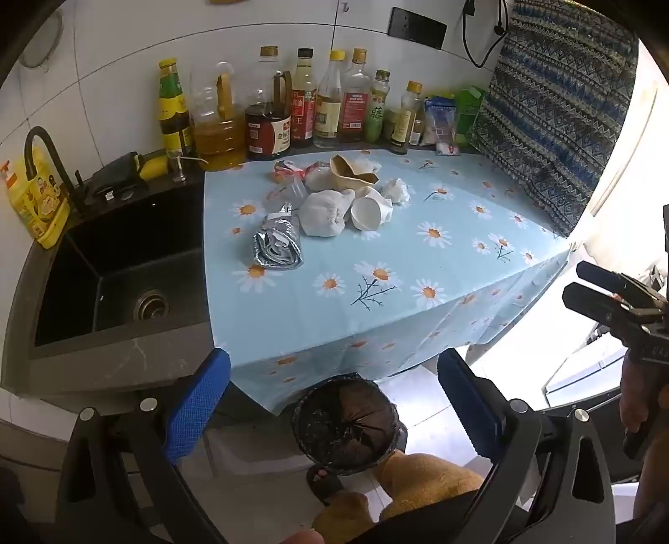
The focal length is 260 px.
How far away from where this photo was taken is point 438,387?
1.125 m

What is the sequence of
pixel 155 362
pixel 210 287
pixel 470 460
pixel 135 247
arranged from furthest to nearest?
pixel 470 460 > pixel 135 247 > pixel 210 287 > pixel 155 362

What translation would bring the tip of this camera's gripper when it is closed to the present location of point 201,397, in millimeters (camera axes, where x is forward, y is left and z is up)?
(-51, 50, -9)

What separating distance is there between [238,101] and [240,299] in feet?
1.308

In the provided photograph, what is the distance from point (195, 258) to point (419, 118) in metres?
0.704

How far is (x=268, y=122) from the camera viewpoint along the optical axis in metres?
0.435

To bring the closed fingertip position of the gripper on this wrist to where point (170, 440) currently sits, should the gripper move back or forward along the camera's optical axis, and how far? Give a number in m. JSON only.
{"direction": "back", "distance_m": 0.076}

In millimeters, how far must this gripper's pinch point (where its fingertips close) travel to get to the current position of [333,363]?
314

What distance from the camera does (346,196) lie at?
1.249 ft

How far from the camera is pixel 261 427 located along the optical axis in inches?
36.19

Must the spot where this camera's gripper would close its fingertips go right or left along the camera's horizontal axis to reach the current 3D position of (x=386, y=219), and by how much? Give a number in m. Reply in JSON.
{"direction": "right", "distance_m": 0.082}

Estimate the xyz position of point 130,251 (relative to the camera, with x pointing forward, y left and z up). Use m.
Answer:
(0.488, 0.508, 0.070)

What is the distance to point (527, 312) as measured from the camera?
2.301 feet

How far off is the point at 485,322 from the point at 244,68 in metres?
0.878

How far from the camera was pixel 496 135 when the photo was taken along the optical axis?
63.6 centimetres

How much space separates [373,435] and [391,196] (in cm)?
57.0

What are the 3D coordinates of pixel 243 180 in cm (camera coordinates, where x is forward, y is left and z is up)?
(46.1, 18.3, 19.5)

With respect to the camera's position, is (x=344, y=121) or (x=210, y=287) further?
(x=344, y=121)

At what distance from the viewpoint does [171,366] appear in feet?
0.833

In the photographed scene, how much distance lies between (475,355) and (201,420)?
1108mm

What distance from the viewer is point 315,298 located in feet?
1.087

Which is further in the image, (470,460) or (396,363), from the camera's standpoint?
(470,460)

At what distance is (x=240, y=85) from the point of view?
0.372m

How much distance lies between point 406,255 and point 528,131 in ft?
1.988

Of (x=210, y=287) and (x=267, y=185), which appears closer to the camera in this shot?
(x=210, y=287)

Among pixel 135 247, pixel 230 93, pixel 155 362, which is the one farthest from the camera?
pixel 135 247

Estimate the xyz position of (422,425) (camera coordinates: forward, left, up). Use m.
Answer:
(1.018, -0.403, -0.677)
